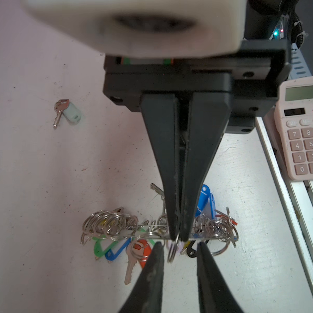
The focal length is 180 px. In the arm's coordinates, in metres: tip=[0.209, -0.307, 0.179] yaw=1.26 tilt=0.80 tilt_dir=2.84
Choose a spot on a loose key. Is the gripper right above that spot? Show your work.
Loose key: at (66, 112)
Where the gripper would land: (181, 230)
Offset right in the image ≈ -0.202 m
Offset up in the image ≈ 0.181 m
Image right, in the arm's axes = (cos(yaw), sin(yaw)) = (cos(1.26), sin(1.26)) = (0.306, 0.952)
Image up, in the arm's axes = (-sin(yaw), cos(yaw)) = (-0.952, 0.306)
Move = offset right · image right + offset up · image up = -0.202 · (0.306, 0.952) + 0.181 · (-0.952, 0.306) = (-0.234, -0.137) m
Goal = tip + move = (0.209, -0.307) + (-0.234, -0.137) = (-0.025, -0.444) m
Distance to move = √((-0.234)² + (-0.137)²) = 0.271 m
Lined up (within 0.02 m)? 0.271 ≥ 0.02, so no
